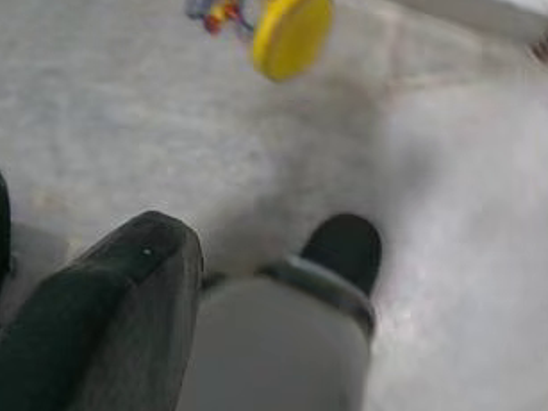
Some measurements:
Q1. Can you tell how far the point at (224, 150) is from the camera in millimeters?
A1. 634 millimeters

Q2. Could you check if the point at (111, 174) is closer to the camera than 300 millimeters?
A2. no

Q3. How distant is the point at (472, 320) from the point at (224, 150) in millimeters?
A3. 257 millimeters

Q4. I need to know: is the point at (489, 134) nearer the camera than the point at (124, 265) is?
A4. no

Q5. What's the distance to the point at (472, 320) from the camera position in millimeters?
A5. 606 millimeters

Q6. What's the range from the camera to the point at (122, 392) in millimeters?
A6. 74 millimeters

